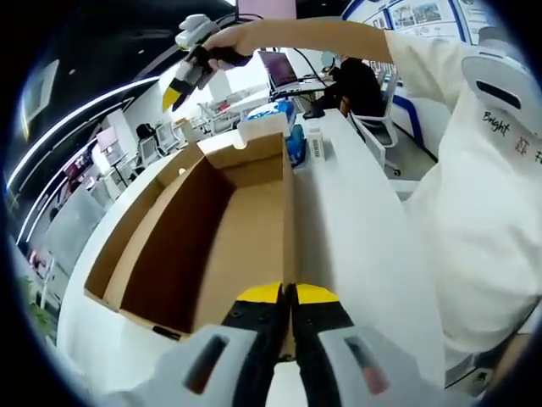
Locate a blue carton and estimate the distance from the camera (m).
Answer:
[279,110], 0.291 m

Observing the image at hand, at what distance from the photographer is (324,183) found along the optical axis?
29.7 centimetres

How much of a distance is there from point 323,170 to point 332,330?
29.6cm

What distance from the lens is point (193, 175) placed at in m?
0.252

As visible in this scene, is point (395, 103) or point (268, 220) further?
point (395, 103)

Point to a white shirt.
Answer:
[474,212]

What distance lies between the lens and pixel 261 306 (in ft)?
0.261

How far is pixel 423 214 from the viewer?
0.192 m

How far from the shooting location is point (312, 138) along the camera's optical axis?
1.075ft

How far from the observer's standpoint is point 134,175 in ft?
7.075

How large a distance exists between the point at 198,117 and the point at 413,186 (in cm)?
471.3

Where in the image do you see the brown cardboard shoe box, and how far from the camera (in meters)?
(169, 254), 0.172 meters

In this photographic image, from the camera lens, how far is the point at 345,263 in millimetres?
182

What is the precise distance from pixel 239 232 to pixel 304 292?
6.84 inches

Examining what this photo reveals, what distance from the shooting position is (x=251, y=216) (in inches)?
10.58

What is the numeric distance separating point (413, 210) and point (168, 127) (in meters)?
3.940

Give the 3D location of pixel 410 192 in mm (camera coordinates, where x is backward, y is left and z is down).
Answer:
(-347, -302, -33)

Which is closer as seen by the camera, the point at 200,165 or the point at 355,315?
the point at 355,315

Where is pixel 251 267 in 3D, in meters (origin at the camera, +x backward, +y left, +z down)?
(-0.201, 0.039, 0.073)

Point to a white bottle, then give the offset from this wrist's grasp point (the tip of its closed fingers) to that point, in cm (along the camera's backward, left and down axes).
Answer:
(315,144), offset (-21.0, -6.4, -17.2)

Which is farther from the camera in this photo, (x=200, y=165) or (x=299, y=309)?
(x=200, y=165)
